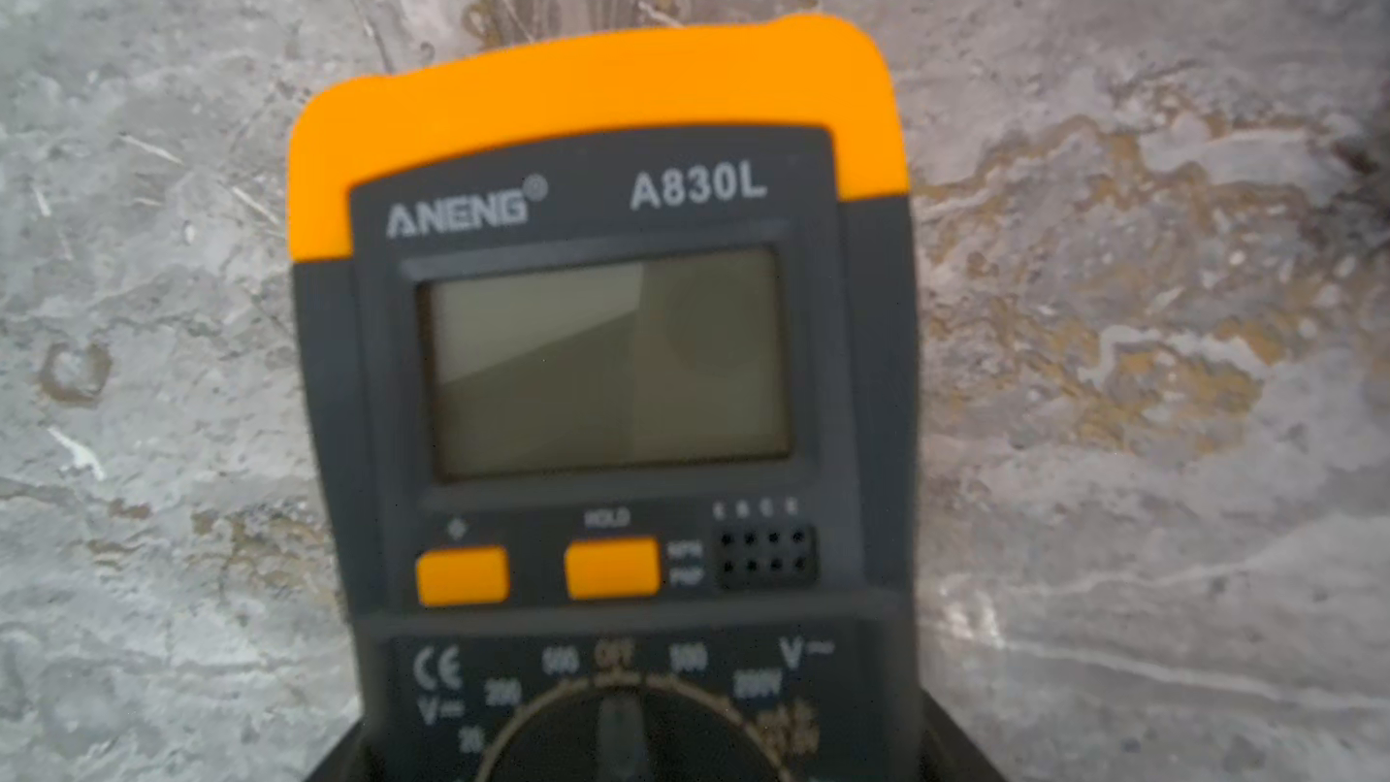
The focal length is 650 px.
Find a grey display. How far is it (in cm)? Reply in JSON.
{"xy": [596, 329], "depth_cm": 7.2}
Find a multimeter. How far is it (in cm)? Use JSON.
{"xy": [602, 256], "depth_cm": 7.1}
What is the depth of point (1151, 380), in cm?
9.4
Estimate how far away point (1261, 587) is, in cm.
9.4
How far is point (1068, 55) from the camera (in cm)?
9.4
